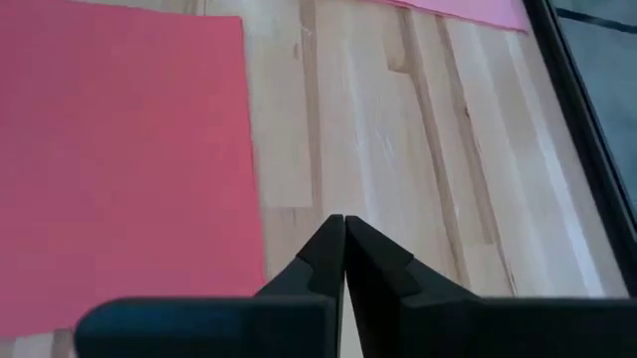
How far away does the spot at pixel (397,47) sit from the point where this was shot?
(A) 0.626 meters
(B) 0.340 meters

B

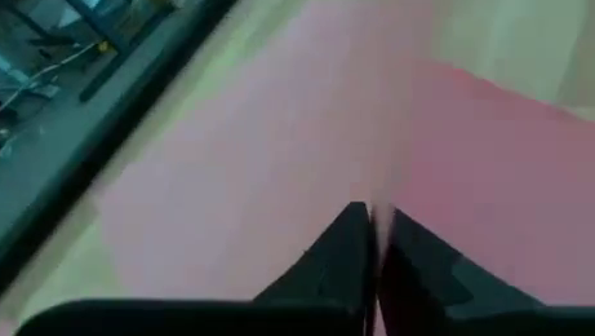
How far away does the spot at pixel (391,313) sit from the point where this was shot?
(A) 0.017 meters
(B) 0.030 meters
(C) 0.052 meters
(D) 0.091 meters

D

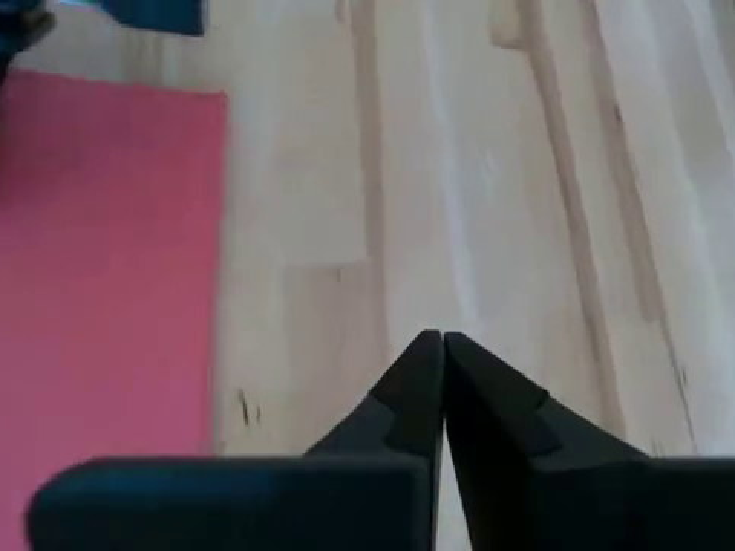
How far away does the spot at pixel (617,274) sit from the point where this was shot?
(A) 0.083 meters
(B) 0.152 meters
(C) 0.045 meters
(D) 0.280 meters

D

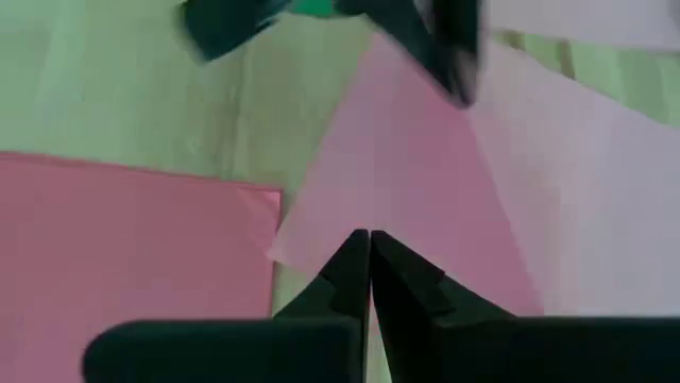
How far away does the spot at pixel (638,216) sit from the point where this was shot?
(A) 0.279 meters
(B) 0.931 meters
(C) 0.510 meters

A

